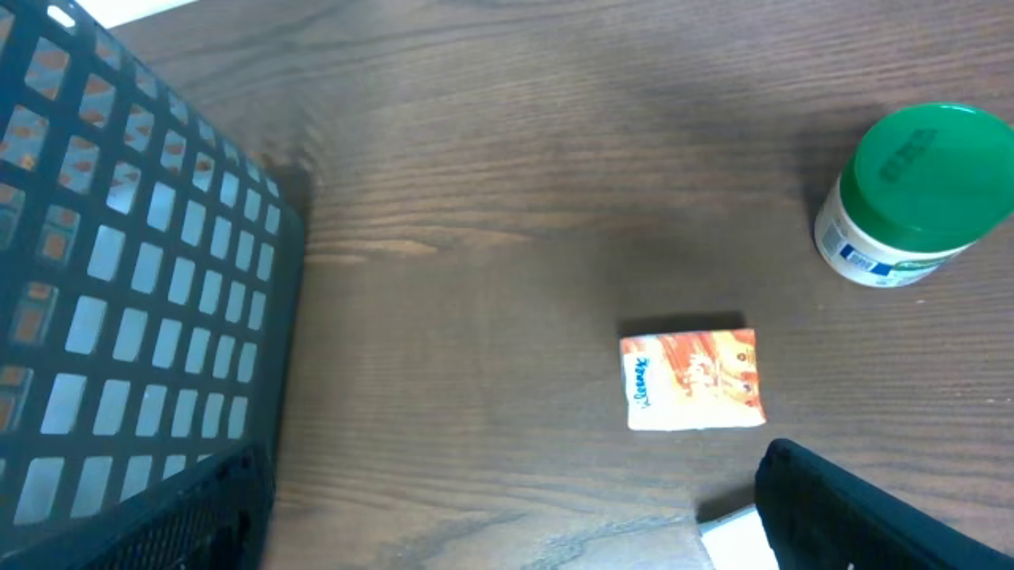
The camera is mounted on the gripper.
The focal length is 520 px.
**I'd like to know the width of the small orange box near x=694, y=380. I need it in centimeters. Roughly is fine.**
7 cm.

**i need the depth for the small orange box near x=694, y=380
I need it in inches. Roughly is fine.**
11 in.

